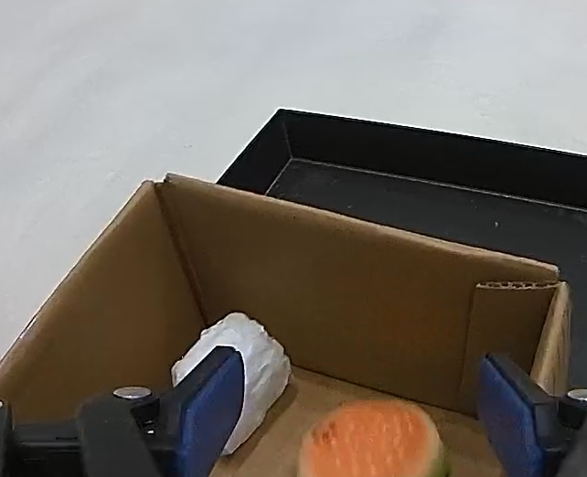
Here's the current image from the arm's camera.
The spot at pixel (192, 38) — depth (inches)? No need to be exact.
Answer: 22 inches
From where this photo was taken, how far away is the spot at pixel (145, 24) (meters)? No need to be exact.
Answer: 0.58 meters
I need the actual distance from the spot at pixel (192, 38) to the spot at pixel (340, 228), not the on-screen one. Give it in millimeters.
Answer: 380 millimeters
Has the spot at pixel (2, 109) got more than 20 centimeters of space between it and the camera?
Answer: yes
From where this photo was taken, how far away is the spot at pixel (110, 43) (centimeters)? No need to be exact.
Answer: 57 centimeters
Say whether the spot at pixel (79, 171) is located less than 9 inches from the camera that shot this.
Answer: no
